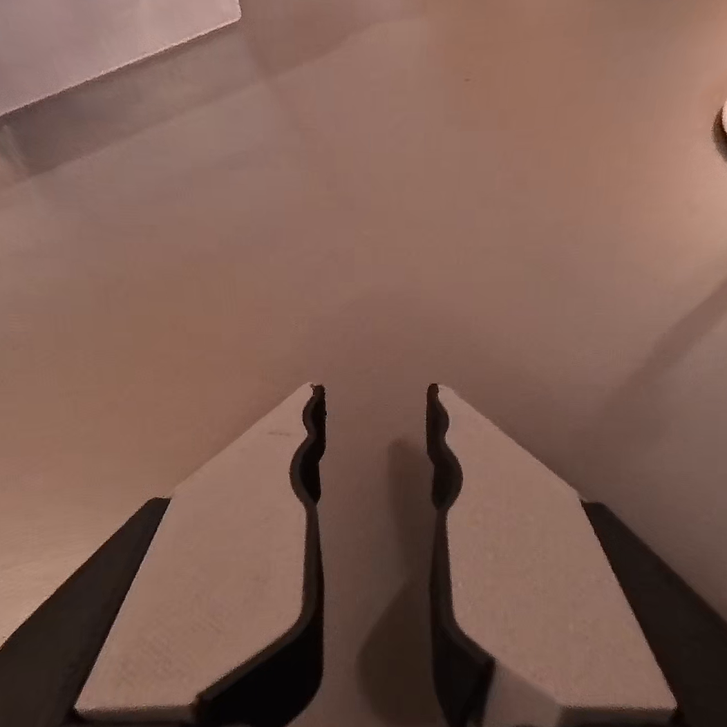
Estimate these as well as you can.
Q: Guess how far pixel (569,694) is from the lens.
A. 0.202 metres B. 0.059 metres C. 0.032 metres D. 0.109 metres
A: B
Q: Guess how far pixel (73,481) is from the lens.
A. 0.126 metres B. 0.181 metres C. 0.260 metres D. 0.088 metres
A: B
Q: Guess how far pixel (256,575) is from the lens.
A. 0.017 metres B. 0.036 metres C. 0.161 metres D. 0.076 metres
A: D
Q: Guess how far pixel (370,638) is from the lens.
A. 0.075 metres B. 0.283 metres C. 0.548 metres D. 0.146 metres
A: D
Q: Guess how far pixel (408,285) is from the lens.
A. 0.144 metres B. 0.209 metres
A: B
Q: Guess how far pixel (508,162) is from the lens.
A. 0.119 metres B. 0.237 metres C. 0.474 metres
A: B
